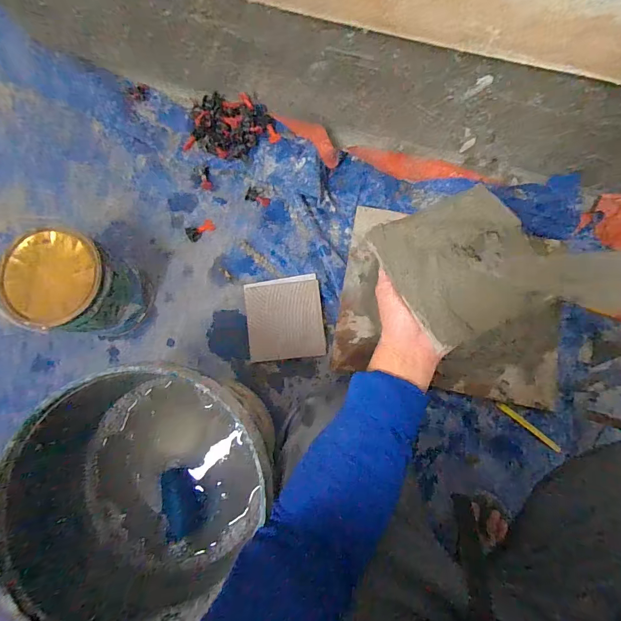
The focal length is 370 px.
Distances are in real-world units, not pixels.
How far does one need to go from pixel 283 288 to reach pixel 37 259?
1.327 feet

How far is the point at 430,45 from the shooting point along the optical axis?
535mm

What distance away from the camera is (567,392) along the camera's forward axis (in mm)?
715

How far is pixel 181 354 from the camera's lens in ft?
2.407

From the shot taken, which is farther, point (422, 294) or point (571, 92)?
point (571, 92)

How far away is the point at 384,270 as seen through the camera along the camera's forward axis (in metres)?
0.395

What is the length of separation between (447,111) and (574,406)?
1.966 feet

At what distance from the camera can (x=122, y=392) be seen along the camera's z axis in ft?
1.814

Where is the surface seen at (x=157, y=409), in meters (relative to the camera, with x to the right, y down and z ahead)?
(-0.243, 0.156, 0.590)

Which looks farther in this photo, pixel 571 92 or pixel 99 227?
pixel 99 227

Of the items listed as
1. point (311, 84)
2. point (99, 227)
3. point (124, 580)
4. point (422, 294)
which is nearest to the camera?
point (422, 294)

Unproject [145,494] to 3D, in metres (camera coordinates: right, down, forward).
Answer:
(-0.263, 0.292, 0.591)

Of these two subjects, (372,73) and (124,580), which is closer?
(124,580)

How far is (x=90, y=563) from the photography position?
501 mm

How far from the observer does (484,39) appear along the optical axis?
1.648ft

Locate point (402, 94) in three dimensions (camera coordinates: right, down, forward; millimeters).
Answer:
(162, -380, 657)

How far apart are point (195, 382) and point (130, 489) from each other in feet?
0.953

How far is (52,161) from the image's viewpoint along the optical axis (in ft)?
2.656

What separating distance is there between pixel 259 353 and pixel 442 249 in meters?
0.466

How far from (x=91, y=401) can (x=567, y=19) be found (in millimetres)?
775

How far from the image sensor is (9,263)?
57.4cm

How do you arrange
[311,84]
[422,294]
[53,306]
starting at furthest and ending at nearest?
1. [311,84]
2. [53,306]
3. [422,294]

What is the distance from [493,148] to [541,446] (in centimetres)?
56.9
